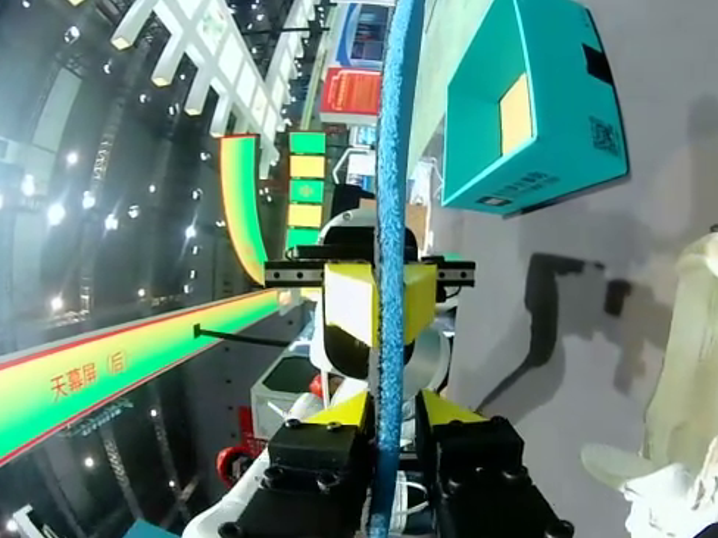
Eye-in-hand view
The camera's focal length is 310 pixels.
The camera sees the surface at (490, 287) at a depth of 2 feet.
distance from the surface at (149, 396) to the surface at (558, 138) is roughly 24 feet
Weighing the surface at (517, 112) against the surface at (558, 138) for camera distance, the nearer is the surface at (558, 138).
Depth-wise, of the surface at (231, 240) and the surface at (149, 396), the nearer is the surface at (149, 396).
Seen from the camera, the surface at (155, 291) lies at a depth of 19 feet.
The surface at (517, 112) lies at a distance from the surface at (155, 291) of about 23 feet.
